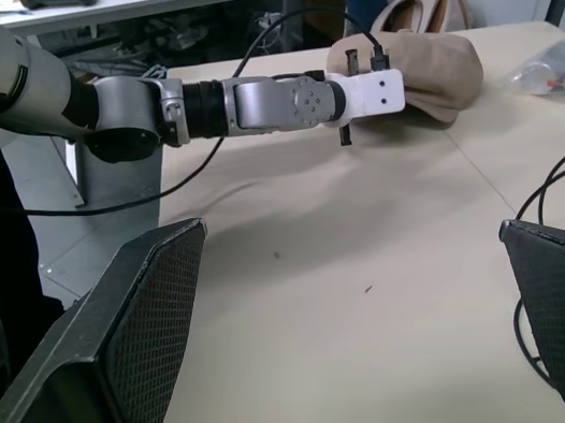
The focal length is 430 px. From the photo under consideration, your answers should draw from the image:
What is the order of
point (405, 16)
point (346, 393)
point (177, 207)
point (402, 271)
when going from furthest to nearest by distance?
point (405, 16) > point (177, 207) > point (402, 271) > point (346, 393)

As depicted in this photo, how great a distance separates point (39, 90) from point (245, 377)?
26.3cm

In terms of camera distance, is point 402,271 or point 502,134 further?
point 502,134

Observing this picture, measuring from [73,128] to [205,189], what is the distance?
175 mm

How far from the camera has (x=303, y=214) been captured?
46.0 centimetres

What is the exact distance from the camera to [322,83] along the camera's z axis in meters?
0.41

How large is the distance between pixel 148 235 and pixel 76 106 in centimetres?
30.3

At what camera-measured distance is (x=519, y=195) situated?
0.45 meters

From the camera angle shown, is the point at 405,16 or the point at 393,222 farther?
the point at 405,16

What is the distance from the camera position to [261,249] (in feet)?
1.40

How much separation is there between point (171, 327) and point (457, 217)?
412 mm

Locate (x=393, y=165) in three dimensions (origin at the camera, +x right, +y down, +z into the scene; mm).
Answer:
(134, -55, 507)

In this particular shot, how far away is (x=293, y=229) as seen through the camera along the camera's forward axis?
445 mm

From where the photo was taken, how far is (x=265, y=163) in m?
0.52

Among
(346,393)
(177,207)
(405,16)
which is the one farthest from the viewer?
(405,16)

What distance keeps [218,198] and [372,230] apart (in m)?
0.18

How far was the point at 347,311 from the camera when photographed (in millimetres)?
365

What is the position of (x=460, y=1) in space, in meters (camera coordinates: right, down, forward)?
(0.434, -0.513, 1.001)

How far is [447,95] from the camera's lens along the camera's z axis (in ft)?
1.77

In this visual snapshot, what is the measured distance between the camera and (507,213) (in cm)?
43.7

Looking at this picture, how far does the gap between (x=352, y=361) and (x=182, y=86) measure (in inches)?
11.08

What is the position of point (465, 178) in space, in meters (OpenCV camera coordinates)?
(0.212, -0.038, 0.483)

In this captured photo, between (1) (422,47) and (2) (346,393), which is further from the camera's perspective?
(1) (422,47)
